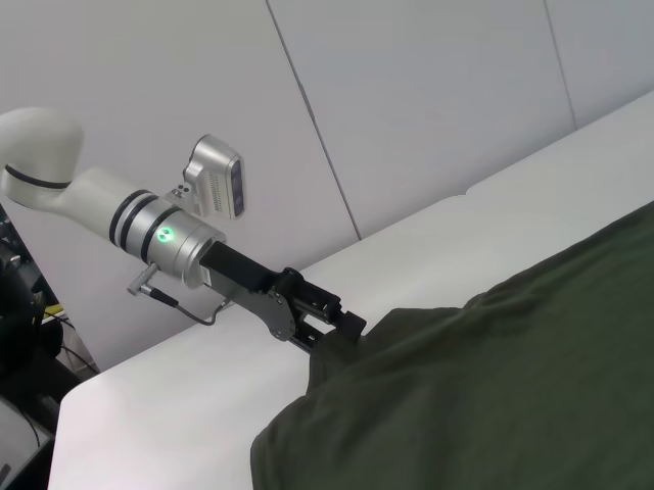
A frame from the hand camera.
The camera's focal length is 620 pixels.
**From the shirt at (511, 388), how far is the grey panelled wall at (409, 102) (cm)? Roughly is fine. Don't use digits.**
Fifty-two centimetres

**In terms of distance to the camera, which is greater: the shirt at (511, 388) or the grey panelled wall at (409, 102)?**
The grey panelled wall

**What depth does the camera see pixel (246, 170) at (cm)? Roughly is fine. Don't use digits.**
Eighty-one centimetres

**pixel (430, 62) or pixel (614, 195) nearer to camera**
Pixel (614, 195)

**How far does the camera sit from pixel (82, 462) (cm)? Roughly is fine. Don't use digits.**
Fifty-eight centimetres

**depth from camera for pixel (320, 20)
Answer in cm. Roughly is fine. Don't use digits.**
Seventy-nine centimetres

